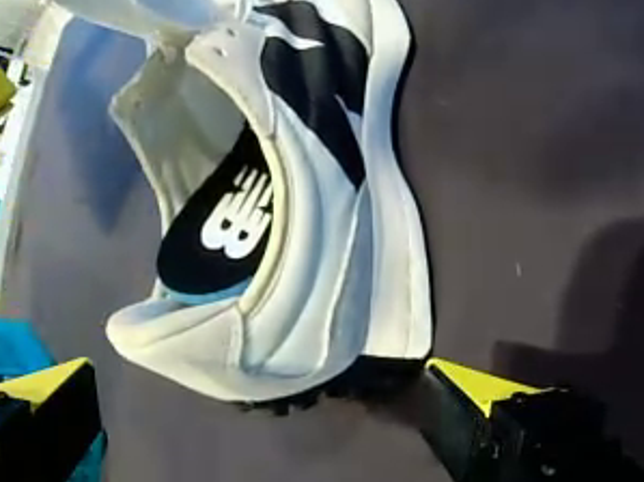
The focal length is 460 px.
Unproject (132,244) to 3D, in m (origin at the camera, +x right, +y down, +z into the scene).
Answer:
(-0.173, 0.005, 0.393)

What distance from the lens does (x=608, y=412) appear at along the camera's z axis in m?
0.138

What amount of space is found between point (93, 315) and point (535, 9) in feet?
1.512

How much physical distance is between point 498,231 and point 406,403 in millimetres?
86

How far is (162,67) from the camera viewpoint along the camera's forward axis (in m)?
0.187

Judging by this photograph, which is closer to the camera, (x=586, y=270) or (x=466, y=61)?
(x=586, y=270)

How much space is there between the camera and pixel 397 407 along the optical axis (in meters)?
0.199

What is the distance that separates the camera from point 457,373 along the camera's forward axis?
0.099 m

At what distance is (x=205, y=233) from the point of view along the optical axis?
0.176m

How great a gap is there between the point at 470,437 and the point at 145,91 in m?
0.192

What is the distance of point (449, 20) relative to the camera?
20.9cm

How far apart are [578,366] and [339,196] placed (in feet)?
0.375

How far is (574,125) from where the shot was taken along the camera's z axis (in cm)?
16.4

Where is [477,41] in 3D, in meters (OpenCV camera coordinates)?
(0.078, -0.094, 0.198)

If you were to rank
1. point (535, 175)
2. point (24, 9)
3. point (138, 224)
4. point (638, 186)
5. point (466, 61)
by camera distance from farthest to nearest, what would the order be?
point (24, 9) > point (138, 224) > point (466, 61) > point (535, 175) > point (638, 186)

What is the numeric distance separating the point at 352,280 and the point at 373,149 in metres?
0.061

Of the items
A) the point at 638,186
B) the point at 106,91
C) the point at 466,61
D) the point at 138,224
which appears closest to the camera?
the point at 638,186

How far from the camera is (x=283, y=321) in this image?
0.483 ft

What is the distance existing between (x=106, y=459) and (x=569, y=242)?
423 mm

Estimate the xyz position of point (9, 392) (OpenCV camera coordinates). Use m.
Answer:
(-0.058, 0.031, 0.069)

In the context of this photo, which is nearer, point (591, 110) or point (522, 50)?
point (591, 110)

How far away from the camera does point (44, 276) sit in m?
0.575

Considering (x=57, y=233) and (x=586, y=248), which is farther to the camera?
(x=57, y=233)
